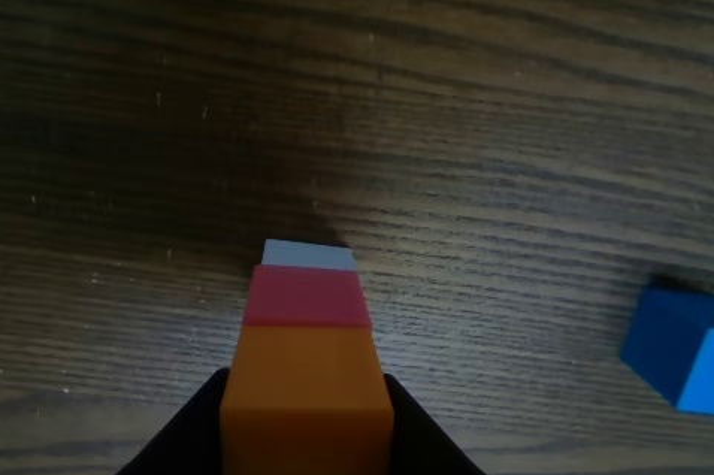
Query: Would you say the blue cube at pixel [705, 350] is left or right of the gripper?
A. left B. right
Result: B. right
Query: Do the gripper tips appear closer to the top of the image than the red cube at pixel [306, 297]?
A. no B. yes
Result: A. no
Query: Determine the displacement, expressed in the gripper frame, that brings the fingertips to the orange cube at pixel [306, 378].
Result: right by 2 mm / up by 16 mm / back by 10 mm
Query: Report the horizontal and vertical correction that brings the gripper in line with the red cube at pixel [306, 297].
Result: right by 1 mm / up by 13 mm
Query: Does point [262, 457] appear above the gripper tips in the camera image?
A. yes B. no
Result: B. no
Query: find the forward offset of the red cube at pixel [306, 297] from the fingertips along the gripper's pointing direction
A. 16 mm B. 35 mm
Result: A. 16 mm
